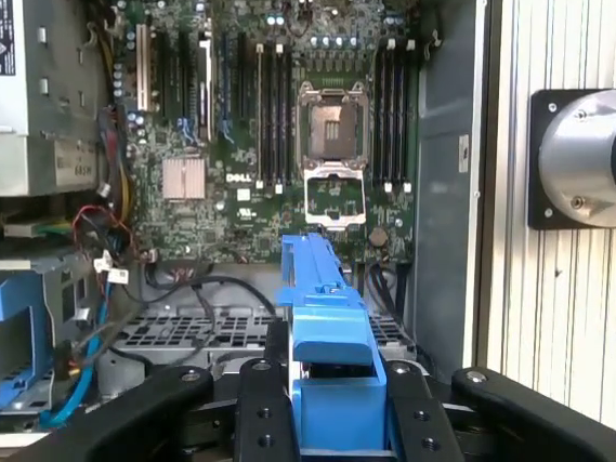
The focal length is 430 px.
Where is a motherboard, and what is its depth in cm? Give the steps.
Position in the image: (266, 102)
Edges: (125, 118), (415, 120)
Apparent span = √((415 − 125)² + (120 − 118)²) = 290 px
Real span ≈ 31.0 cm
Distance from the camera = focal length × real span / apparent span = 430 × 31.0 / 290 = 46.0 cm
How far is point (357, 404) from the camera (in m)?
0.100
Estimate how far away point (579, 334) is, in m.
0.523
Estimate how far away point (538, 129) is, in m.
0.495
